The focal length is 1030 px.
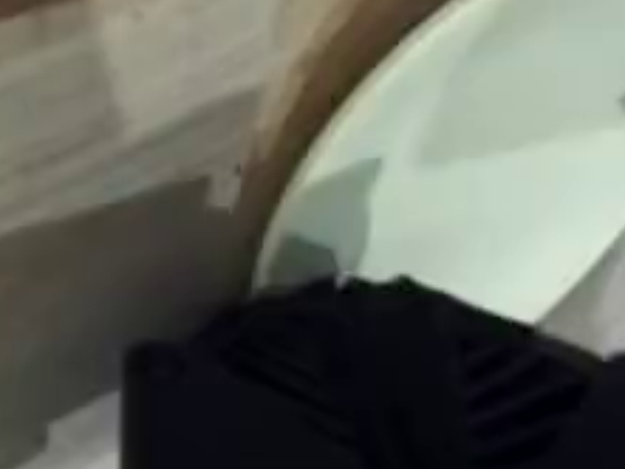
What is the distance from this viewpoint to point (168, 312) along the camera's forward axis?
18.6 centimetres

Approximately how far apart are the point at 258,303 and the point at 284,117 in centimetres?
3.4

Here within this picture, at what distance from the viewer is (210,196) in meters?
0.18

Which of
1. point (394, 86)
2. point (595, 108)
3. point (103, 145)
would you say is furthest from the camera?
point (595, 108)

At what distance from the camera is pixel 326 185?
0.20 meters

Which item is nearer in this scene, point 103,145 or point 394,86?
point 103,145

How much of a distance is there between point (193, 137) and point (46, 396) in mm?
51

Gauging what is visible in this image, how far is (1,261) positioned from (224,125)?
46 millimetres

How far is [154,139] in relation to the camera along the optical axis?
158 mm

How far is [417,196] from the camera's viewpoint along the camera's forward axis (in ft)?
0.68

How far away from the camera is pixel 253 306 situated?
189mm

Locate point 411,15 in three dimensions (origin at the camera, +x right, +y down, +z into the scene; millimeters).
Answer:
(17, -39, 191)

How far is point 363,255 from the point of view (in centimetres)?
20.4

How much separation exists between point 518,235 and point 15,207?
0.398 ft

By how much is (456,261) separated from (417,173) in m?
0.03

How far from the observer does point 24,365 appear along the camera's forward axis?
0.16m

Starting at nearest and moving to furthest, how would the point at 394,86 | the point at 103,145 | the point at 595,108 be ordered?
the point at 103,145, the point at 394,86, the point at 595,108

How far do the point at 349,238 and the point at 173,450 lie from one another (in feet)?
0.22

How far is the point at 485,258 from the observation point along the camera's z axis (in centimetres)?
22.7

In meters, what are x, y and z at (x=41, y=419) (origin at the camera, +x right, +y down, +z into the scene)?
(-0.046, 0.032, 0.172)

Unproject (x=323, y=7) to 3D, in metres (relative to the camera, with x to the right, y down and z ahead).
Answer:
(0.002, -0.038, 0.175)
